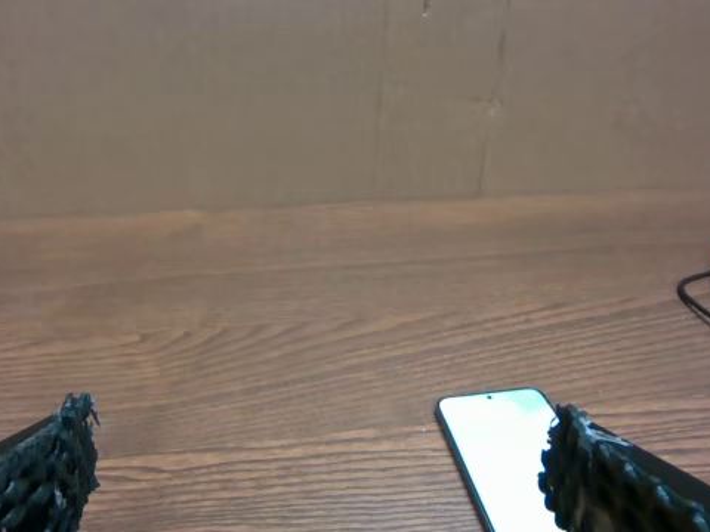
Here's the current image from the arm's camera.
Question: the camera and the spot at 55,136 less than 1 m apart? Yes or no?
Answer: yes

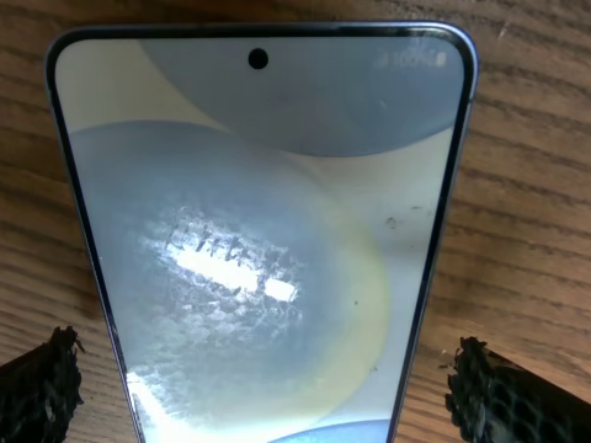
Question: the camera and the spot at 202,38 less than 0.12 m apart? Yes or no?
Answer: yes

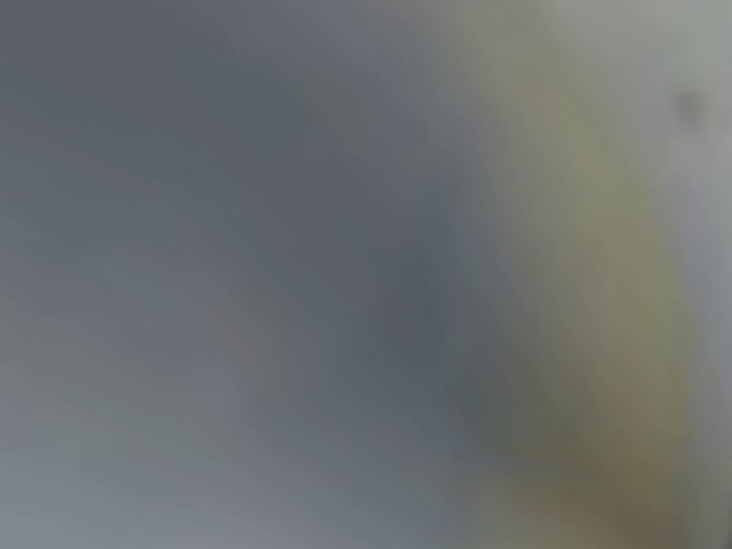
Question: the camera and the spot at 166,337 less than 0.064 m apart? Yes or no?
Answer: no

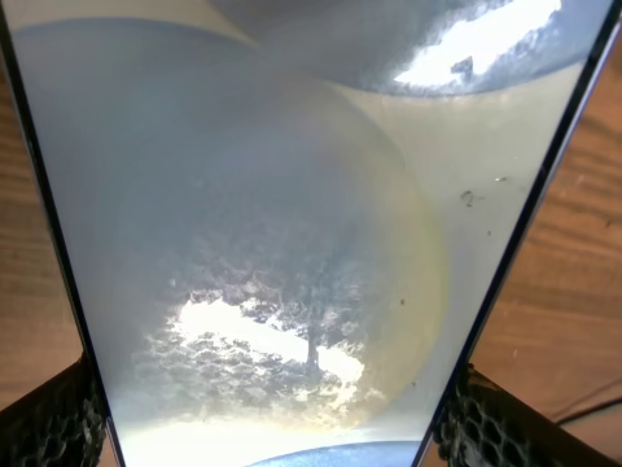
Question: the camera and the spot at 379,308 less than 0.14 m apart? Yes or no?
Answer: yes

